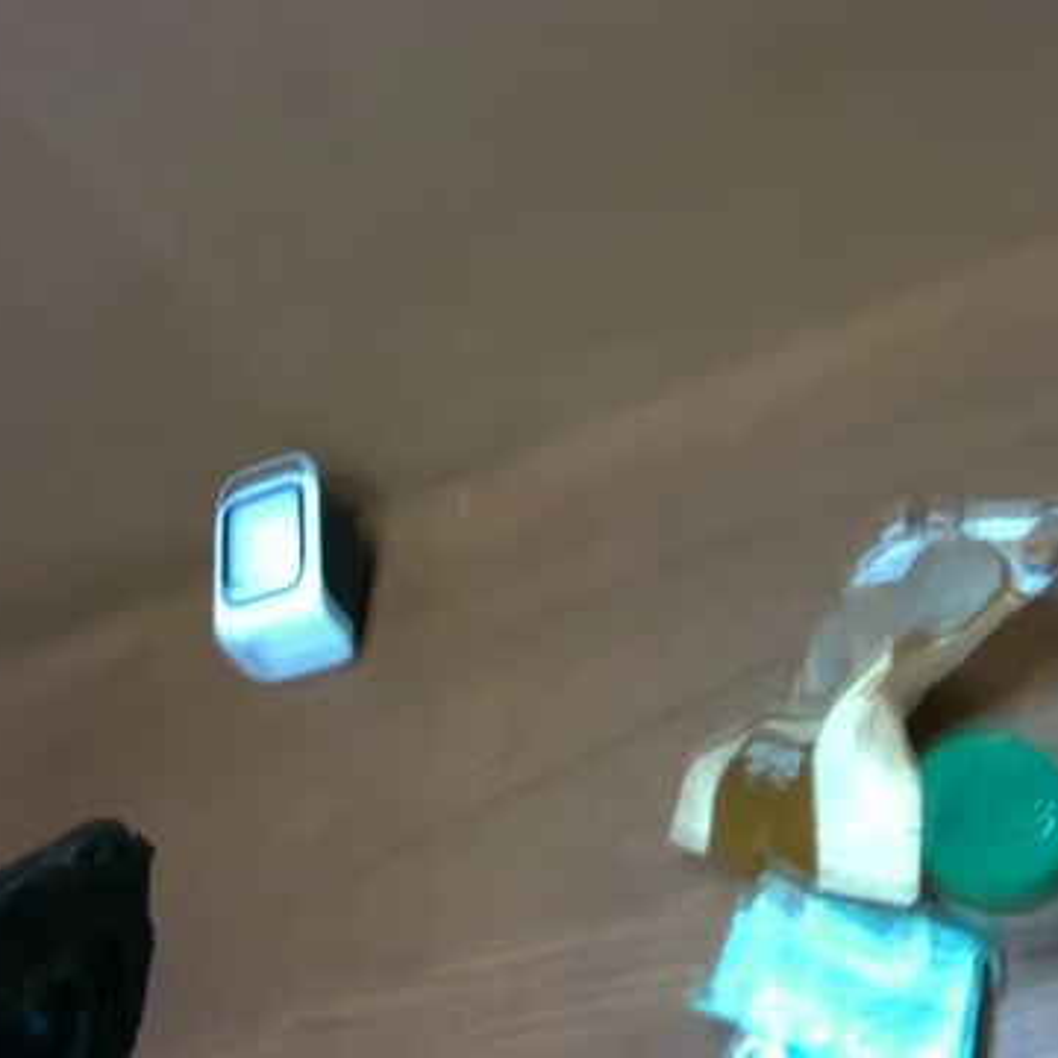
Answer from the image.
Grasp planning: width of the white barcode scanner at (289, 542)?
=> roughly 0.105 m
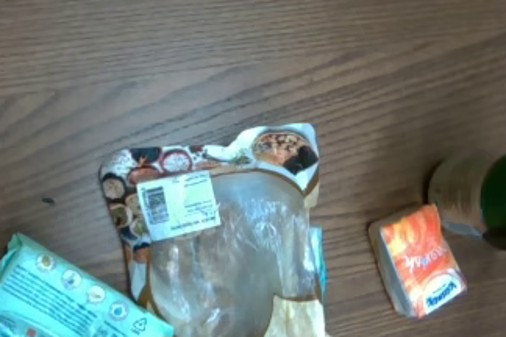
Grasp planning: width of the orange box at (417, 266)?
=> roughly 0.057 m
